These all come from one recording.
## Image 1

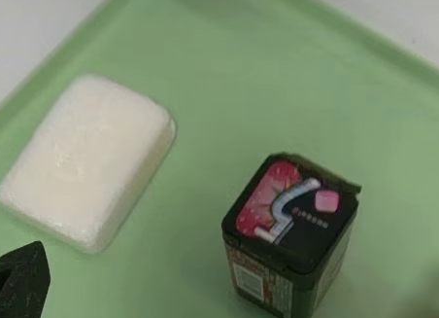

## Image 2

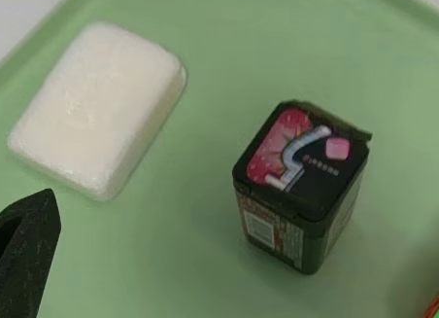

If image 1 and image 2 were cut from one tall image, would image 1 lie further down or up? Up.
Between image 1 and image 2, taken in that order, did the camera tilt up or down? Down.
